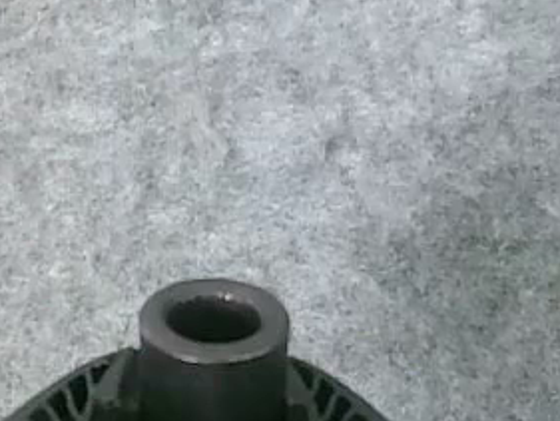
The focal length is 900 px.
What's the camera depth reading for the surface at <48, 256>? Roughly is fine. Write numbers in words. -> twenty-five centimetres
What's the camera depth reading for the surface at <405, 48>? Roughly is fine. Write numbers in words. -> twenty-four centimetres
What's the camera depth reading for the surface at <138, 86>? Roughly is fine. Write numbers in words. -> twenty-six centimetres
